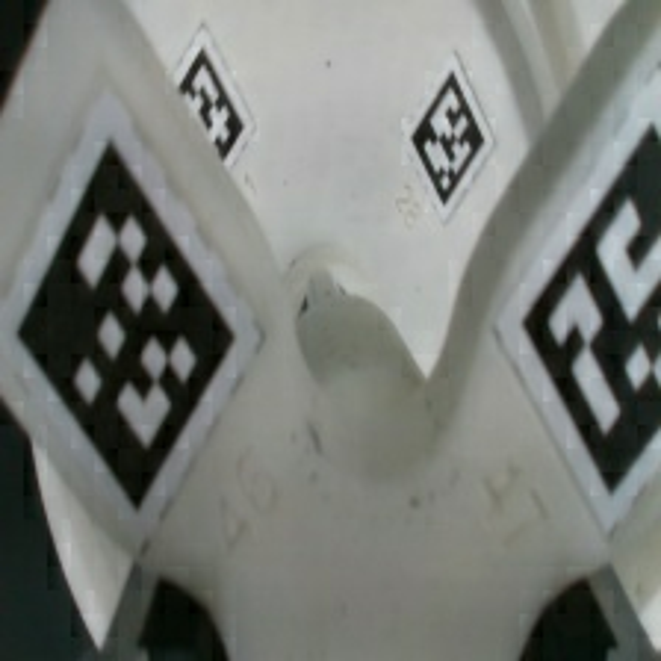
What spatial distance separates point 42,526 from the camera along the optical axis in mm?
177

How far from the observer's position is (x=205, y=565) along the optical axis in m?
0.062

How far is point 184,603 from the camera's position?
0.062m

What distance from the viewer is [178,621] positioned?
61 mm

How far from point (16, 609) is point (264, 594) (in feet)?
0.550

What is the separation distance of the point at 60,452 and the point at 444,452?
4.7 cm

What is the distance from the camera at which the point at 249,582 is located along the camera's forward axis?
63 millimetres

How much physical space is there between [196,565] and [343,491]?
0.79 inches

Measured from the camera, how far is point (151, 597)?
0.062 meters

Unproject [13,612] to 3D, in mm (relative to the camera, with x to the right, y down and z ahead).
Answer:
(-124, 62, 179)

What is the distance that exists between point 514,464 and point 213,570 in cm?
4.0

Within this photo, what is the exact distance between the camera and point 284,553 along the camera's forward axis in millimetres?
62

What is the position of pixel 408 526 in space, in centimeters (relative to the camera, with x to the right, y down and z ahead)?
(1.0, 1.5, 6.2)

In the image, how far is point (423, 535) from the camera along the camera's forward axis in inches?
2.45

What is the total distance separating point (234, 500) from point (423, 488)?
2.5cm

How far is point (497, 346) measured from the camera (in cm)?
5.6

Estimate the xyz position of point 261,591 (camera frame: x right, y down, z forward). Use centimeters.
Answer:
(-1.0, 2.0, 6.3)
